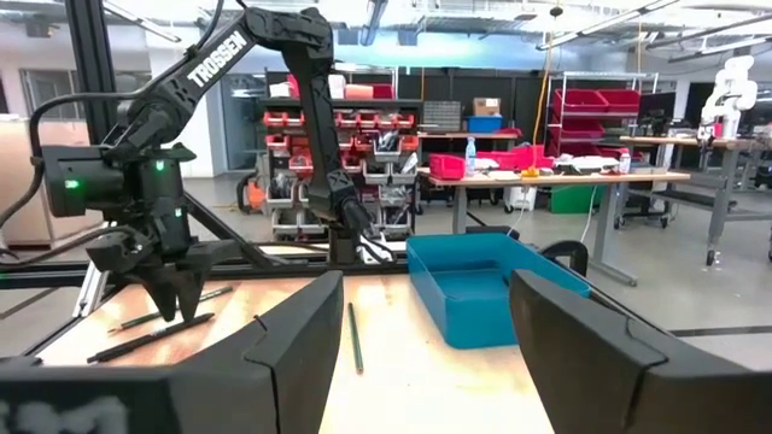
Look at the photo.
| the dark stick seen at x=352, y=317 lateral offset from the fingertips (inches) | left: 2.3 |
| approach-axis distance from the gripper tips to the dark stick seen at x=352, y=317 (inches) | 14.0 |
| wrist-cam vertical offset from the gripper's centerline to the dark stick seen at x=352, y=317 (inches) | down: 10.1 |
